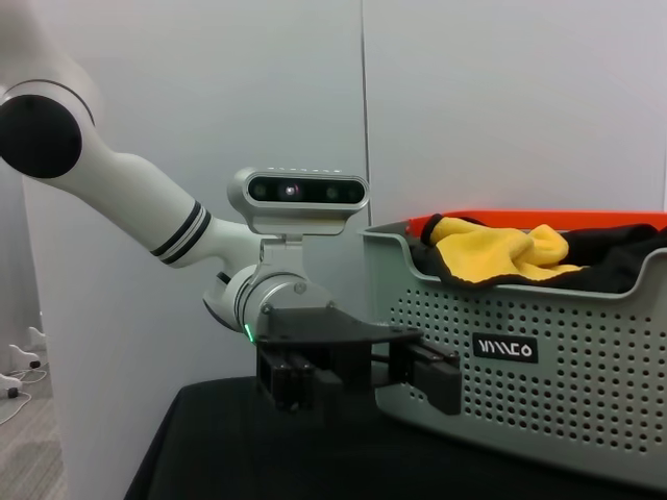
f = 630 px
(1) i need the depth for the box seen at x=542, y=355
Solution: From the viewpoint of this photo, the box seen at x=542, y=355 is 51.2 cm away.
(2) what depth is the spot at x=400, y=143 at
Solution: Along the camera's viewing axis, the spot at x=400, y=143 is 75.0 cm out.
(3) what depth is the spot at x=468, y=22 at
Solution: The camera is separated from the spot at x=468, y=22 by 73.2 cm.
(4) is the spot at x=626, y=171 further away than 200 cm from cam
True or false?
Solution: False.
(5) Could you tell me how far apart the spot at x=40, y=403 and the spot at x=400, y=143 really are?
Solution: Taking depth into account, the spot at x=40, y=403 and the spot at x=400, y=143 are 178.2 cm apart.
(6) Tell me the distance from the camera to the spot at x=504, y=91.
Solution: Relative to the camera, the spot at x=504, y=91 sits at a depth of 75.6 cm.
